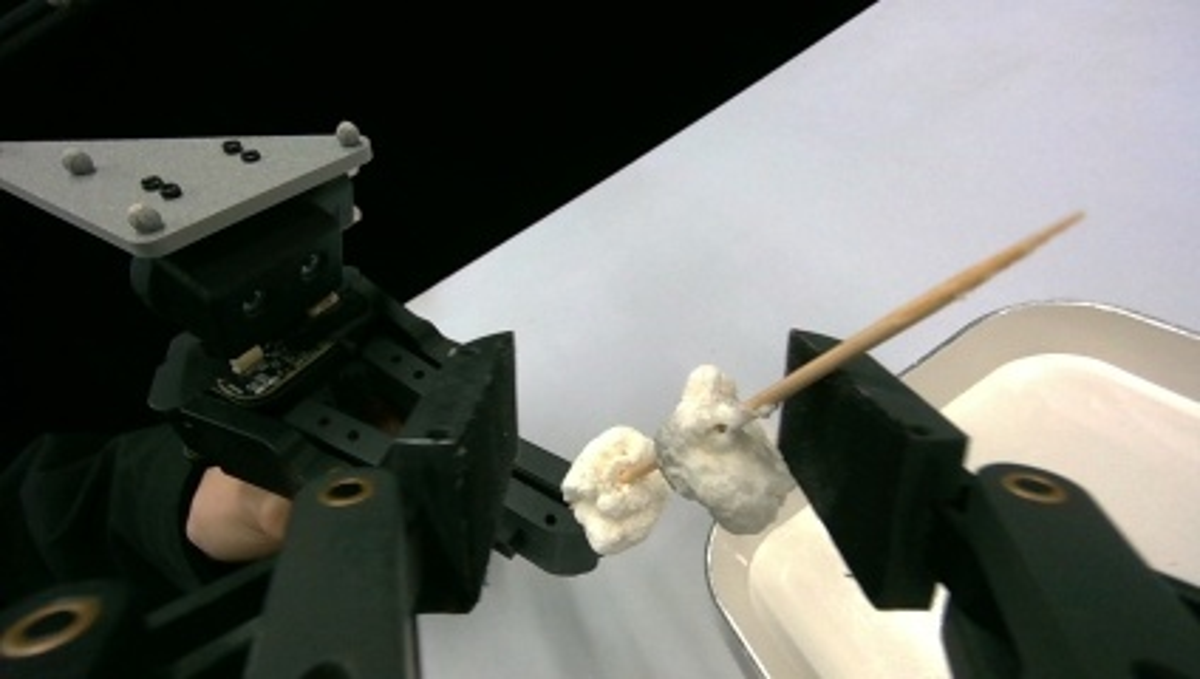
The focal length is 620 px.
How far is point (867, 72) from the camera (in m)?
0.438
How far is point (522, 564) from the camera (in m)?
0.248
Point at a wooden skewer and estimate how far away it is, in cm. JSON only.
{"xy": [856, 349], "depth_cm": 8.6}
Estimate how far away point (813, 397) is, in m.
0.090
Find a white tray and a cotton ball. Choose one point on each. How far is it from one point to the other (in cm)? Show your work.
White tray: at (1065, 380), depth ≈ 19.7 cm
Cotton ball: at (723, 465), depth ≈ 9.1 cm
Offset across the image ≈ 13.3 cm
Depth offset = 19.7 - 9.1 = 10.6 cm
Total distance = sqrt(offset across the image^2 + depth offset^2) = sqrt(13.3^2 + 10.6^2) = 17.0 cm
